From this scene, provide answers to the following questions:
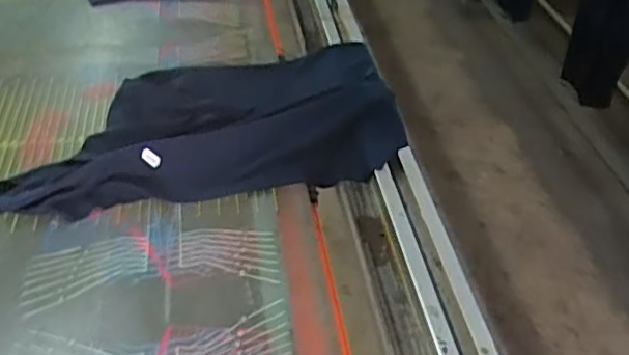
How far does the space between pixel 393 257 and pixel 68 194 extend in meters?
0.333

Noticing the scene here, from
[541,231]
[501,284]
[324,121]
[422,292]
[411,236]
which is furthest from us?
[541,231]

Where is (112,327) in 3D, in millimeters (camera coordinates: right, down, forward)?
(-174, 129, 578)

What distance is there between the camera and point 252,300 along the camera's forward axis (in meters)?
0.601

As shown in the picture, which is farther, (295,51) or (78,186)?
(295,51)

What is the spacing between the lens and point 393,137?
0.737 m

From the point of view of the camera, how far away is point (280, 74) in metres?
0.865

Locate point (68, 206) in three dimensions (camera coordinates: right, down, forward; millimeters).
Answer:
(-246, 28, 668)

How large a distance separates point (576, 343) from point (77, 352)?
1.219 meters

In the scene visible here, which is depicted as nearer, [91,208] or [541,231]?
[91,208]

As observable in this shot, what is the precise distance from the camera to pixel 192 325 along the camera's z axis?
0.584m

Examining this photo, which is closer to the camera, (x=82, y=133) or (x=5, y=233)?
(x=5, y=233)

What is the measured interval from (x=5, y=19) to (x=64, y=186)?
1.375 ft

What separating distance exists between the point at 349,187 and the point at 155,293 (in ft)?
0.782

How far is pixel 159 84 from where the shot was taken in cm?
82.5

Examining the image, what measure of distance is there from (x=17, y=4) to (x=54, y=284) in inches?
22.32

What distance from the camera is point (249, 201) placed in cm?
69.2

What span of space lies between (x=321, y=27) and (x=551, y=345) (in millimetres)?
950

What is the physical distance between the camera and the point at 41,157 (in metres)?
0.747

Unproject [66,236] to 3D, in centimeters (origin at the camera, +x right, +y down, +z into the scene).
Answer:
(-24.0, 5.6, 64.9)

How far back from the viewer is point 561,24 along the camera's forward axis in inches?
77.68

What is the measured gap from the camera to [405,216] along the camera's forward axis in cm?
65.0

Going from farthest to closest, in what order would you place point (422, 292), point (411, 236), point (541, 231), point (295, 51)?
point (541, 231) > point (295, 51) > point (411, 236) > point (422, 292)
